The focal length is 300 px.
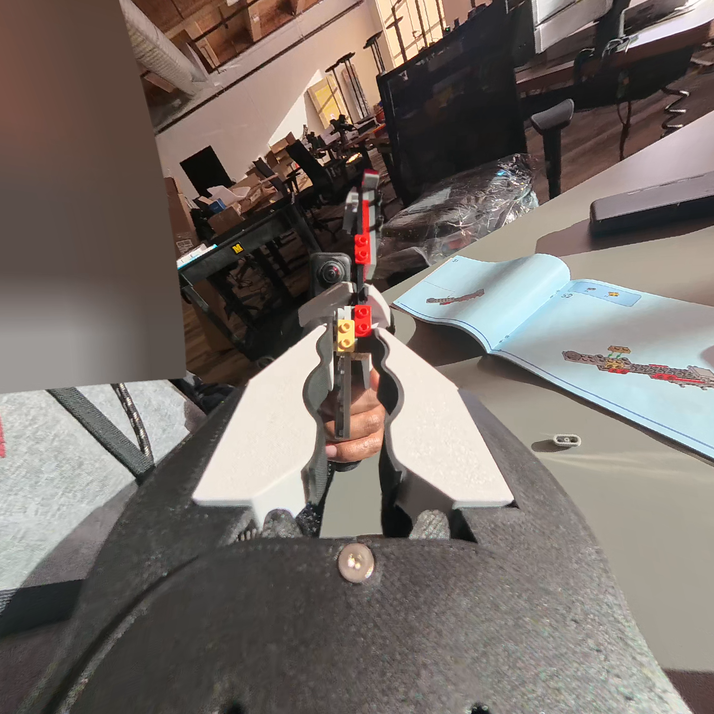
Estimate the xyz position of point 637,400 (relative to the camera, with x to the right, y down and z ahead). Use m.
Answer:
(0.200, 0.031, 0.213)

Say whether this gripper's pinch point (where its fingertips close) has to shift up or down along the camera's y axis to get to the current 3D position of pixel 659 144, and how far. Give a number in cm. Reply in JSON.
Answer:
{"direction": "up", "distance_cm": 28.8}

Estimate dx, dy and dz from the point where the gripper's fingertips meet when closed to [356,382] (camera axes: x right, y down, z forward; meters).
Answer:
(0.001, 0.033, 0.064)

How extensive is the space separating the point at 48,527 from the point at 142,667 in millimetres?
165

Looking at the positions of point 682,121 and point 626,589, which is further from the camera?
point 682,121

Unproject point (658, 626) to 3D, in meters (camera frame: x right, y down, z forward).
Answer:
(0.143, 0.128, 0.143)

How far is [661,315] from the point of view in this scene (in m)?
0.25

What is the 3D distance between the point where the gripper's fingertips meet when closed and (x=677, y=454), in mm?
214

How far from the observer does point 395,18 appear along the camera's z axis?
4953 mm

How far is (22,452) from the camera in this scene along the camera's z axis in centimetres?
15.0

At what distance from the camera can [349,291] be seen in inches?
5.97

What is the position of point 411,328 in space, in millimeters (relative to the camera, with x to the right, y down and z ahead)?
(70, -36, 389)

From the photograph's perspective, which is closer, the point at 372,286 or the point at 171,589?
the point at 171,589

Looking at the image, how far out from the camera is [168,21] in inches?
149.06

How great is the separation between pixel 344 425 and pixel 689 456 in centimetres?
21.1

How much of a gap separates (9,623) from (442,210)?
982 mm

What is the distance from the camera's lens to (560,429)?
0.22 metres

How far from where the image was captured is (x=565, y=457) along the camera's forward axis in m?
0.21

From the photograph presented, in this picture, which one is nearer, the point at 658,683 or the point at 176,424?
the point at 658,683

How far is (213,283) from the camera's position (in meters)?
2.01

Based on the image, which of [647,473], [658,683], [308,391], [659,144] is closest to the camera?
[658,683]

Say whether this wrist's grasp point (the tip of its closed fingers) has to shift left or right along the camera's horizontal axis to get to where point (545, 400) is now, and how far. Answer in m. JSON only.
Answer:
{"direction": "right", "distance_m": 0.155}

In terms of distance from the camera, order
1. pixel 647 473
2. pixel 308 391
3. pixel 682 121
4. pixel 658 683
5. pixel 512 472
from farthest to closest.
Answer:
pixel 682 121 → pixel 647 473 → pixel 308 391 → pixel 512 472 → pixel 658 683

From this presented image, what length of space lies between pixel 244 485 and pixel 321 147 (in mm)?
4383

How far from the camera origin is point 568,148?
7.865ft

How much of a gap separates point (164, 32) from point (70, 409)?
6003 millimetres

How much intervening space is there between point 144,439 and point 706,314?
1.415 feet
